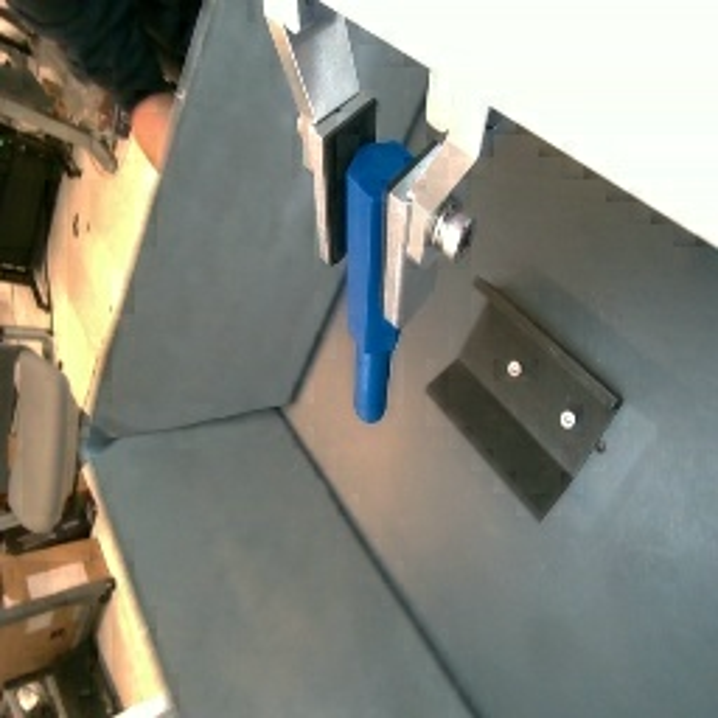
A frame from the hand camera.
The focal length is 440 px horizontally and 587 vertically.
### Camera-wise, the spot at [110, 180] or the spot at [461, 346], which is closer?
A. the spot at [110, 180]
B. the spot at [461, 346]
B.

### Can you tell if the spot at [63, 663] is more than 220 inches away from the camera?
A. No
B. Yes
A.

### How far away does the spot at [203, 236] sit from the point where this was shot?
A. 18.5 inches
B. 30.8 inches
C. 51.4 inches
A.

### Less than 20 inches between the lens and the spot at [696, 422]?
A. No
B. Yes
B.

